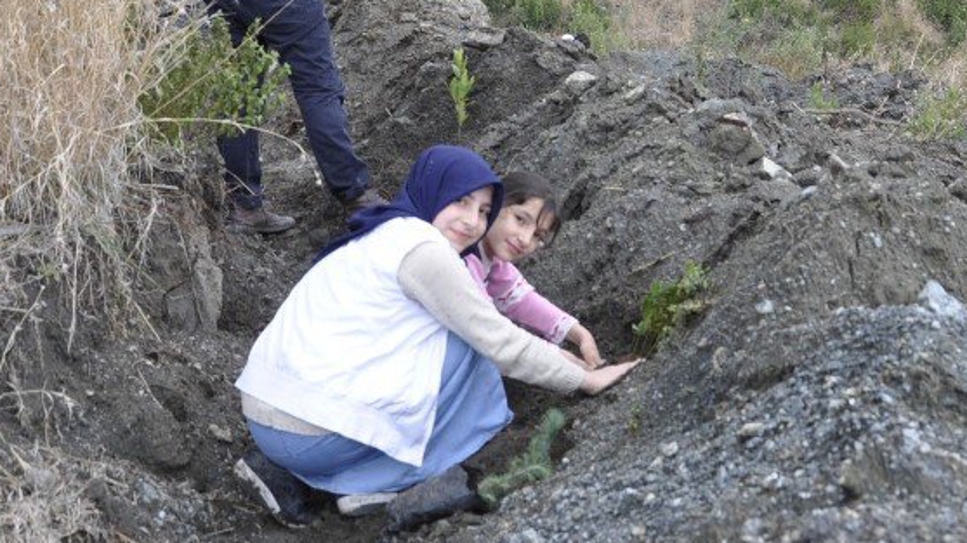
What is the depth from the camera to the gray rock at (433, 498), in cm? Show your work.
Edge pixels: (386, 514), (475, 484)
Real size parallel to the image plane: about 23.4 cm
Apparent size = sqrt((475 - 386)^2 + (514 - 484)^2) = 94 px
Focal length: about 1380 px
Distance from the camera = focal length * real size / apparent size = 1380 * 23.4 / 94 = 343.5 cm
